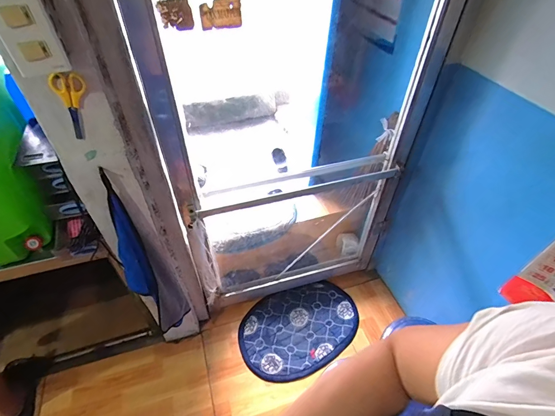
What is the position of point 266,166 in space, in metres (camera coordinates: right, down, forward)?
(-0.073, -0.286, 2.225)

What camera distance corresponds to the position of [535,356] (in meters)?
0.207

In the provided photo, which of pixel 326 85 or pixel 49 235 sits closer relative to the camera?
pixel 49 235

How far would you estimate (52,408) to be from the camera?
115.4 centimetres

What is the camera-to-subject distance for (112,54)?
0.615 m

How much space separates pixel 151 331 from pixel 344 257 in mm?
902

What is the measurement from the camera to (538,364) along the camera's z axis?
0.665 feet

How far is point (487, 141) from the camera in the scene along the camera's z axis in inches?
35.71

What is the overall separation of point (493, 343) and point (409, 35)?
115.4 centimetres

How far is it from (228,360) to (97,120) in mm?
1039

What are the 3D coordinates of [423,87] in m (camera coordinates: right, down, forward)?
(0.426, -0.352, 0.949)

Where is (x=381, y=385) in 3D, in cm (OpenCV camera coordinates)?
(11.5, 19.7, 36.0)

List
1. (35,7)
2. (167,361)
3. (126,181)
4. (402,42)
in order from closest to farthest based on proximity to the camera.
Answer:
1. (35,7)
2. (126,181)
3. (402,42)
4. (167,361)

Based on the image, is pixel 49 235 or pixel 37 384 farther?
pixel 37 384

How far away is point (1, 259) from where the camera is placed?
85.2 centimetres

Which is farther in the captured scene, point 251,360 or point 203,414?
point 251,360

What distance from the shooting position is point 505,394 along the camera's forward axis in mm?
209

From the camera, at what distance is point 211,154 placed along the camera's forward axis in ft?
8.271

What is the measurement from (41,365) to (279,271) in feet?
3.204

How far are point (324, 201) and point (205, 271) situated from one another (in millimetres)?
728

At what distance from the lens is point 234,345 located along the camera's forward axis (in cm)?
134.5

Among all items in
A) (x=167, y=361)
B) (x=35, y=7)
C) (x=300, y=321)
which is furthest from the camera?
(x=300, y=321)

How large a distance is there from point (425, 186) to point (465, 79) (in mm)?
397
